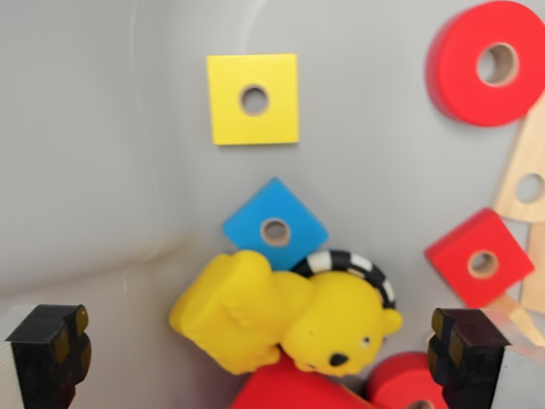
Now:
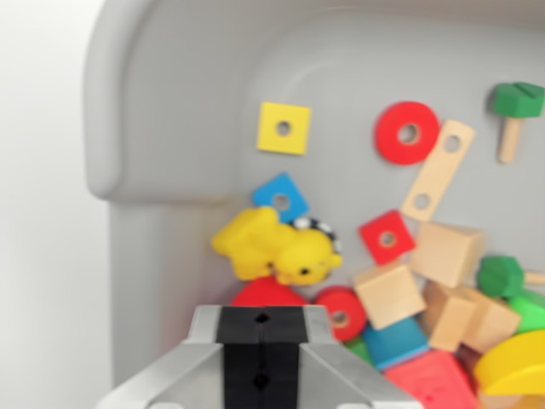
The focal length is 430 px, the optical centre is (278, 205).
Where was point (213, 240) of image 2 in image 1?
[171, 318]
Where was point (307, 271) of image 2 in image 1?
[343, 358]
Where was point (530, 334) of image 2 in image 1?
out of view
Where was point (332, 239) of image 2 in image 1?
[378, 282]
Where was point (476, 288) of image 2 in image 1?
out of view
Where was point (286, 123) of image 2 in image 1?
[258, 90]
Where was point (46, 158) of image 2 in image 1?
out of view
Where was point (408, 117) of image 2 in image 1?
[491, 33]
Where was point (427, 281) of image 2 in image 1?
out of view
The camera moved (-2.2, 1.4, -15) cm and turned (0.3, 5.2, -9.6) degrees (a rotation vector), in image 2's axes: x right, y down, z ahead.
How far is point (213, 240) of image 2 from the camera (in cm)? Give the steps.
In image 1: (171, 318)
Lens distortion: small
Corrected for the turn = (171, 318) rotated by (-0.3, -5.2, 9.6) degrees = (110, 300)
Parallax in x = 110 - 213 = -103 px
Pixels from centre = 110 - 278 = -168 px
Depth = (focal length * move right - pixels from centre * move ahead) / parallax = (430 * (-2.2) - (-168) * (-15)) / (-103) = (-946 - 2520) / (-103) = -3466 / (-103) = 33.7 cm
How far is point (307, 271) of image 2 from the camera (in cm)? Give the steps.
In image 1: (343, 358)
Lens distortion: small
Corrected for the turn = (343, 358) rotated by (-0.3, -5.2, 9.6) degrees = (277, 365)
Parallax in y = 365 - 271 = 94 px
Pixels from centre = 365 - 205 = 160 px
Depth = (focal length * move down - pixels from centre * move ahead) / parallax = (430 * 1.4 - 160 * (-15)) / 94 = (602 - (-2400)) / 94 = 3002 / 94 = 31.9 cm
